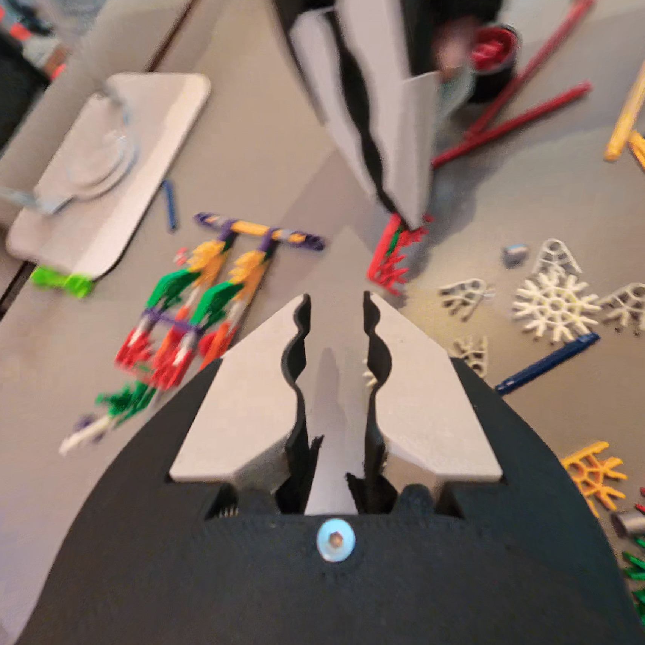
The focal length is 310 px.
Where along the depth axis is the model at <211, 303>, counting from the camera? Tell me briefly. Close to 18.8 cm.
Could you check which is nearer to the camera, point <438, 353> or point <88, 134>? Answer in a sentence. I'd say point <438, 353>.
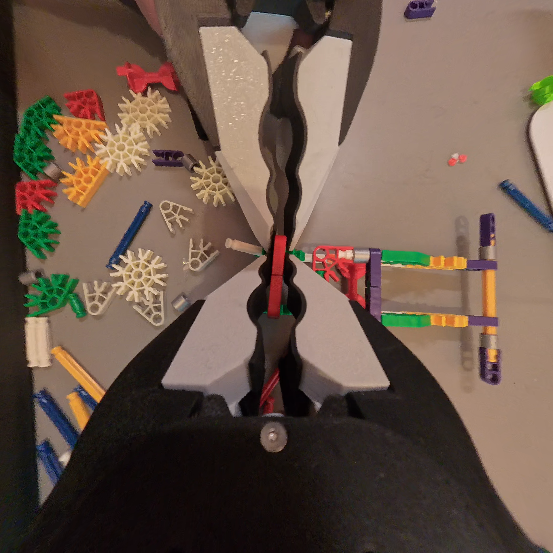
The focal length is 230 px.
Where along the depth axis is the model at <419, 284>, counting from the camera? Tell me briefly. Close to 17.6 cm.
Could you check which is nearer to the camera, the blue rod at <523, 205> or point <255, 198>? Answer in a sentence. I'd say point <255, 198>.
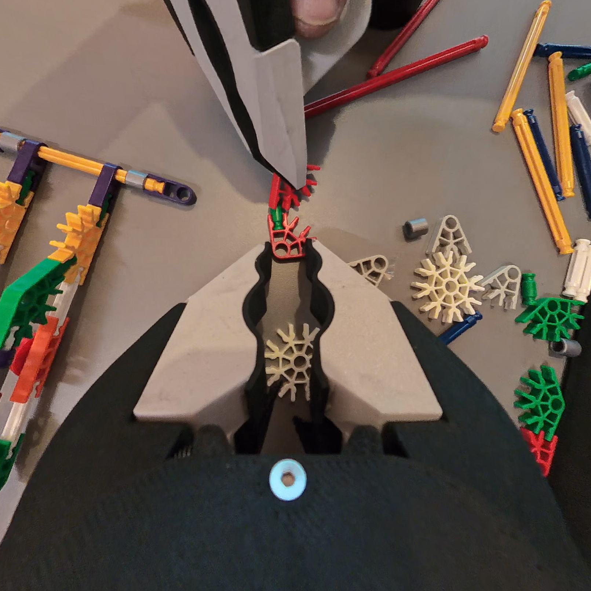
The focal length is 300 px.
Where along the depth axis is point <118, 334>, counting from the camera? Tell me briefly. Close to 14.6 cm.
